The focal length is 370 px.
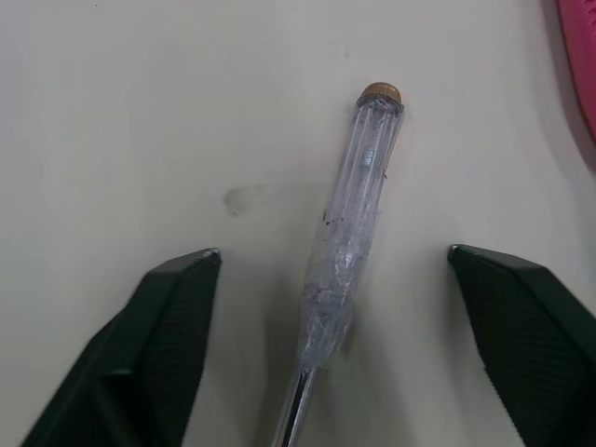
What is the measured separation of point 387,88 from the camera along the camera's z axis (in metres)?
0.11

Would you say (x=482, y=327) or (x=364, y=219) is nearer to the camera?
(x=482, y=327)

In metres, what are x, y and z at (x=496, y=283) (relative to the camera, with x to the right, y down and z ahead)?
(0.042, 0.012, 0.078)

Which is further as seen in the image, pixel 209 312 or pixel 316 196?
pixel 316 196

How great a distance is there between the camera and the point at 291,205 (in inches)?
4.25

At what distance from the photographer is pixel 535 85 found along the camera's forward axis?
123mm

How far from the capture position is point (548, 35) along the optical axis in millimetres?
128

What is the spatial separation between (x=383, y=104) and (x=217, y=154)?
0.172 feet

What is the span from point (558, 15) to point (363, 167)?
0.10m

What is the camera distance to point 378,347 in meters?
0.10

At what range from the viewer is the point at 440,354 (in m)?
0.10

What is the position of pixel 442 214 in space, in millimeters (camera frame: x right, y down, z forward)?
(41, -4, 106)

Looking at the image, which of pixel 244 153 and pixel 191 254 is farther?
pixel 244 153

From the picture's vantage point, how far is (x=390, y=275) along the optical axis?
102 mm

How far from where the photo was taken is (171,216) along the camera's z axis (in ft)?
0.36

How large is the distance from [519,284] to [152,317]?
0.07 m

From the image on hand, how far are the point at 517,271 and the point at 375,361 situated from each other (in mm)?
44

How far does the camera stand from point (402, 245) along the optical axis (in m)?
0.10

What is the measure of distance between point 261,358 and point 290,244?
0.105 ft

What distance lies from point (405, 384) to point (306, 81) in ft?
0.32

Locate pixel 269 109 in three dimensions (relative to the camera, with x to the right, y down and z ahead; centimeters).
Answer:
(-1.0, -3.8, 11.8)
